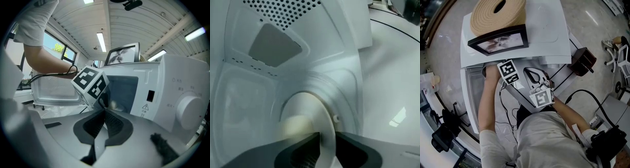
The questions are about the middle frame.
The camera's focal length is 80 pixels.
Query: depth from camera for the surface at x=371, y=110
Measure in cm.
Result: 11 centimeters
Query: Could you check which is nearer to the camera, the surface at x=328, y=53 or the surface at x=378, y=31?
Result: the surface at x=328, y=53
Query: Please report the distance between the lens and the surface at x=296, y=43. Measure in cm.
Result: 12 centimeters
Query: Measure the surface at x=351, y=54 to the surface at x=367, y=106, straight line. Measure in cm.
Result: 10 centimeters
